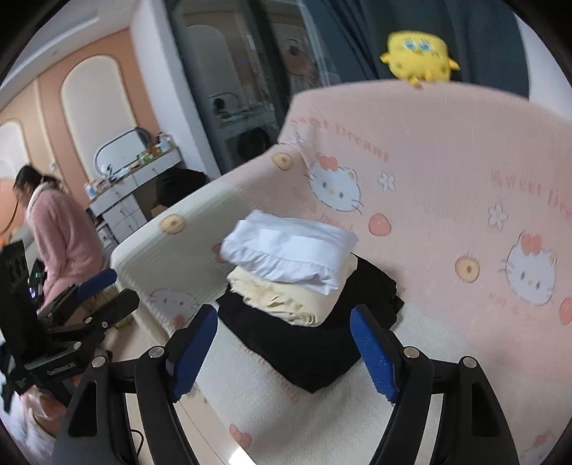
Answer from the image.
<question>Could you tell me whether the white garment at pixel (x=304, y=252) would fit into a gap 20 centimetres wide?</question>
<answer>Yep</answer>
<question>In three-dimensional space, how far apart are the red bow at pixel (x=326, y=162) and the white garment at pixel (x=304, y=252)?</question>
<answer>About 15.6 inches</answer>
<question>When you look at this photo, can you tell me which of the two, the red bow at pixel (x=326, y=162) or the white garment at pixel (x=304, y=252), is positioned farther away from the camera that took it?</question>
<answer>The red bow</answer>
